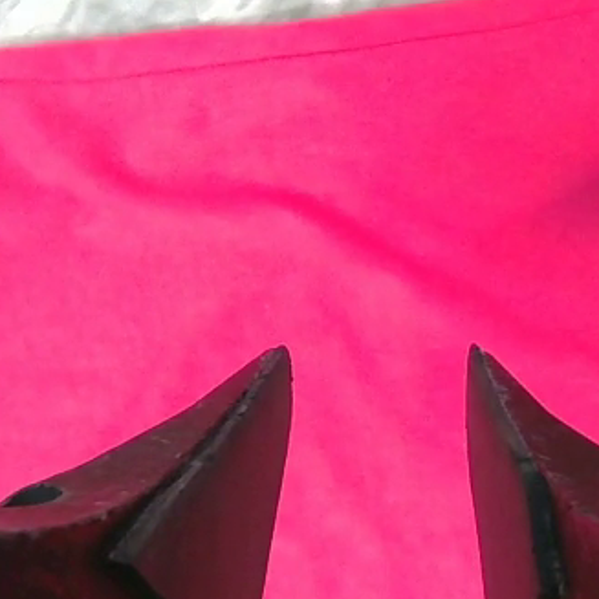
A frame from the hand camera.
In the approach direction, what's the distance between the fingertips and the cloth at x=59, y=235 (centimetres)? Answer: 6.8cm
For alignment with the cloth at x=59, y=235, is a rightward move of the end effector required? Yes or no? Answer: no
